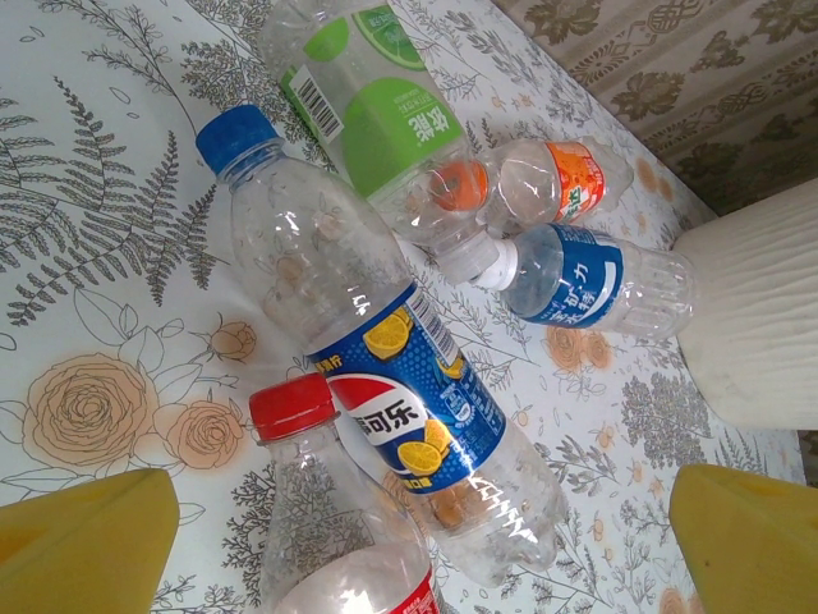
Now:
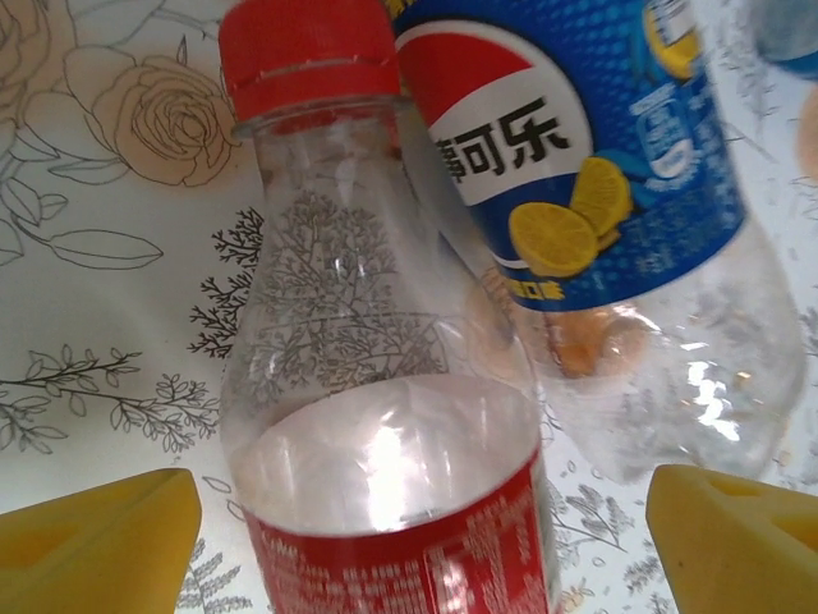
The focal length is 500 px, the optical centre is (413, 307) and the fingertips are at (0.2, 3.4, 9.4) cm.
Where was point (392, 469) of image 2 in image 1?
[351, 610]
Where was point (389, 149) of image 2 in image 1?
[333, 439]
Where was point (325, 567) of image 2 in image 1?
out of view
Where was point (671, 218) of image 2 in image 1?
[470, 437]
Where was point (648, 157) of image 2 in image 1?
[453, 414]
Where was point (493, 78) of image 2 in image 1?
[379, 393]
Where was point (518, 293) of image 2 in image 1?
[409, 486]
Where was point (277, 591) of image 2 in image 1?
out of view
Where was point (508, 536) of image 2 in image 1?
out of view
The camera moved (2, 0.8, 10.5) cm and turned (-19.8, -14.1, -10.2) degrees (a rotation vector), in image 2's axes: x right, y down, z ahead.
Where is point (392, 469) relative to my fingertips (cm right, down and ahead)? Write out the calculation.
Same point in image 1: (351, 610)
Lens distortion: too large to triangulate
Depth by eye ≈ 7.5 cm
Right of the camera = (x - centre x) * depth / focal length = (392 - 413) * 7.5 / 500 = -0.3 cm
Down from the camera = (y - centre y) * depth / focal length = (469 - 307) * 7.5 / 500 = 2.4 cm
From the fingertips = (right, down, depth) - fingertips = (-0.3, 2.4, 7.5) - (0.2, 3.4, 9.4) = (-0.5, -1.0, -1.9) cm
Would the fingertips close on that exact spot? maybe
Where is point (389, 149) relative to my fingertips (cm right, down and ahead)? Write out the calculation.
Same point in image 1: (333, 439)
Lens distortion: small
With the camera's turn undone = (333, 439) rotated by (19.8, 14.1, 10.2) degrees = (452, 258)
Parallax in y = 258 - 149 = 109 px
Pixels from centre = 258 - 307 = -49 px
Depth = (focal length * move down - pixels from centre * move ahead) / parallax = (500 * 0.8 - (-49) * 10.5) / 109 = (400 - (-514.5)) / 109 = 914.5 / 109 = 8.4 cm
Right of the camera = (x - centre x) * depth / focal length = (389 - 413) * 8.4 / 500 = -0.4 cm
Down from the camera = (y - centre y) * depth / focal length = (149 - 307) * 8.4 / 500 = -2.7 cm
From the fingertips = (right, down, depth) - fingertips = (-0.4, -2.7, 8.4) - (0.2, 3.4, 9.4) = (-0.6, -6.1, -1.0) cm
Would the fingertips close on that exact spot? no
